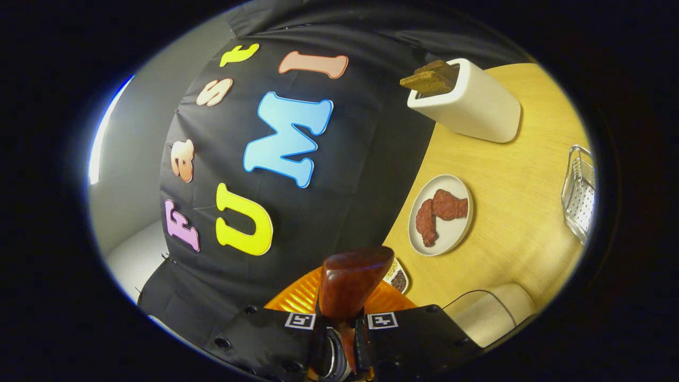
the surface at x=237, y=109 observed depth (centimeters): 54
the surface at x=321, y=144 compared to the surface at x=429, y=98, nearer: surface at x=429, y=98
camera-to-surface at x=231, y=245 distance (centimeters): 65
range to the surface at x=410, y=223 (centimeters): 46
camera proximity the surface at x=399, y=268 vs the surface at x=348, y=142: surface at x=399, y=268
